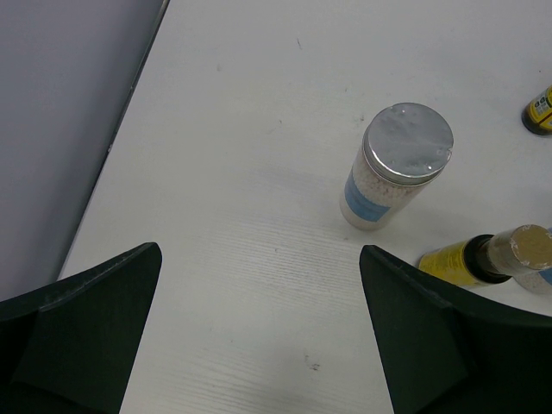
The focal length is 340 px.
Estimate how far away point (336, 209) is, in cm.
36.3
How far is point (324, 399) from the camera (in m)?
0.311
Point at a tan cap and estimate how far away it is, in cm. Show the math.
Pixel: (518, 252)
Endpoints: (515, 228), (526, 274)
Size in pixels = √((526 - 515)² + (274 - 228)²) = 47 px
Actual size ≈ 2.7 cm
Distance = focal length · actual size / size in pixels = 340 · 2.7 / 47 = 19.5 cm
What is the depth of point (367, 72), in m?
0.409
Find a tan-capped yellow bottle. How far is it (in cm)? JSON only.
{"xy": [537, 112], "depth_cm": 35.5}
